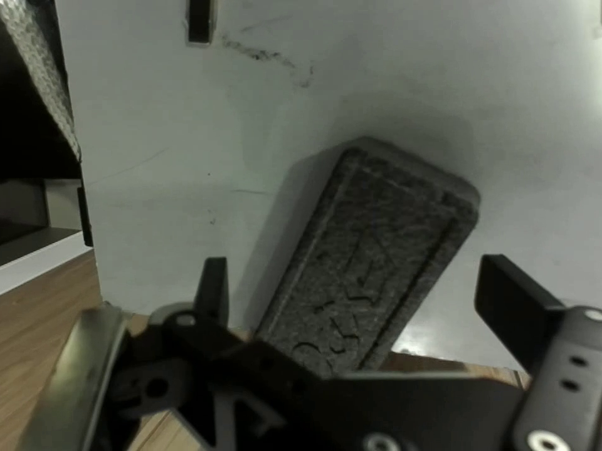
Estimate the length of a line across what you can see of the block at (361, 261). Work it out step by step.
Physical size ≈ 5.0 cm
Edges: (303, 233), (426, 294)
Apparent size = √((426 - 303)² + (294 - 233)²) = 137 px
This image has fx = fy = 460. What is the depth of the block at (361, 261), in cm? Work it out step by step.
Distance from the camera = focal length × physical size / apparent size = 460 × 5.0 / 137 = 16.8 cm
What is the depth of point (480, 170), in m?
0.173
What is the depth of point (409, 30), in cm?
16.8
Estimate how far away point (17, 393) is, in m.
0.625
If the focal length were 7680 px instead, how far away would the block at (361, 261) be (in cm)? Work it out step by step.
Distance from the camera = focal length × physical size / apparent size = 7680 × 5.0 / 137 = 280.3 cm
